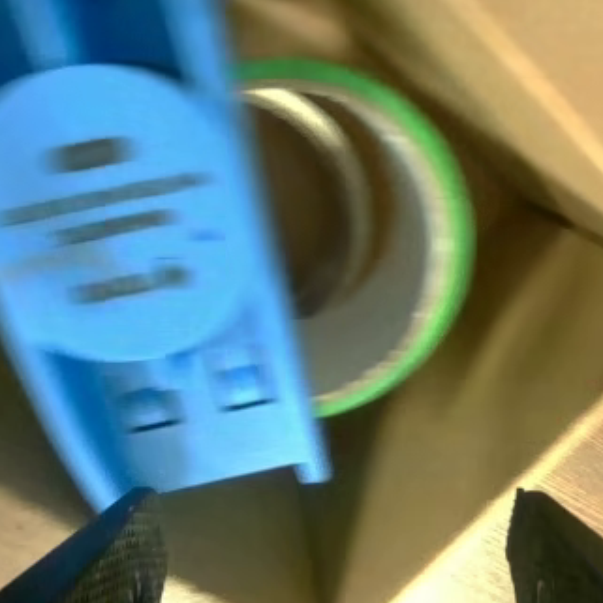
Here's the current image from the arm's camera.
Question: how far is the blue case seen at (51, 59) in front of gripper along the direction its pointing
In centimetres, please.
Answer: 3.5

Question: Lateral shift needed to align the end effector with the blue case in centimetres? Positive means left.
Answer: +4.8

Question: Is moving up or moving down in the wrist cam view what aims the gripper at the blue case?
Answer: up

